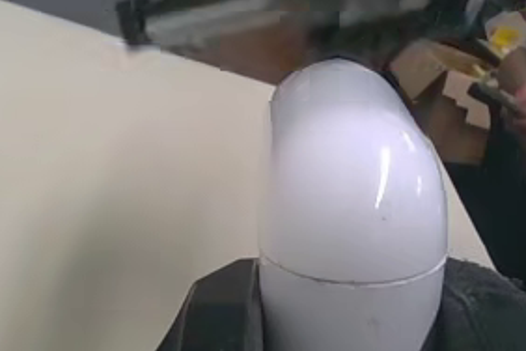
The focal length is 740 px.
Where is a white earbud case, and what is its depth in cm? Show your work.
Position in the image: (353, 249)
Edge pixels: (258, 257), (442, 272)
Span in pixels = sqrt((442 - 258)**2 + (272 - 257)**2) = 185 px
Real span ~ 2.0 cm
Distance from the camera = focal length * real span / span in pixels = 740 * 2.0 / 185 = 8.0 cm
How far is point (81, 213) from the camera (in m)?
0.355
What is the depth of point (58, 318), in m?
0.282
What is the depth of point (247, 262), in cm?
8.8
